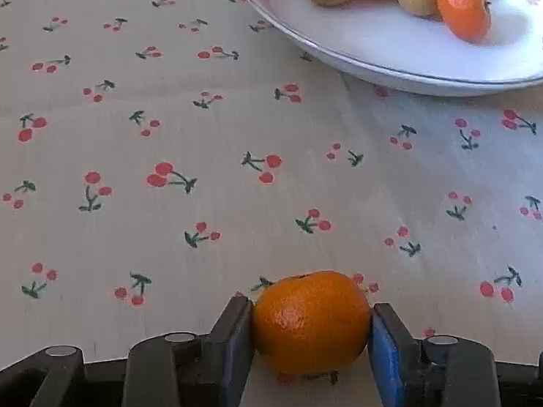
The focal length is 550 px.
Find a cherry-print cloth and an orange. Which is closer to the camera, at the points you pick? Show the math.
Cherry-print cloth: pixel (78, 146), depth ≈ 20.4 cm
Orange: pixel (309, 323), depth ≈ 13.3 cm
Depths: 13.3 < 20.4
Closer: orange
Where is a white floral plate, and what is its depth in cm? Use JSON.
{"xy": [533, 43], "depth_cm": 26.4}
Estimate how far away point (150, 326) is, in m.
0.164
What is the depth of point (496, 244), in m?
0.202
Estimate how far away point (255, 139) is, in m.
0.218
